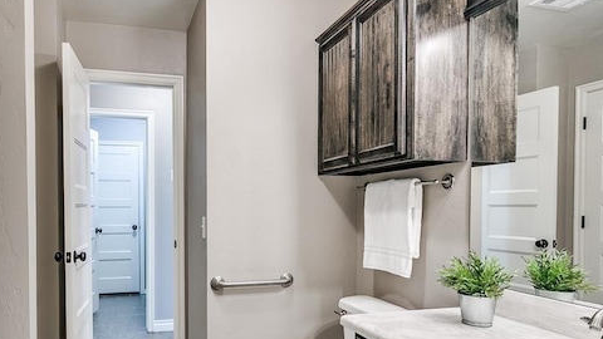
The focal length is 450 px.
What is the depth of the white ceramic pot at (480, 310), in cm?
155.1
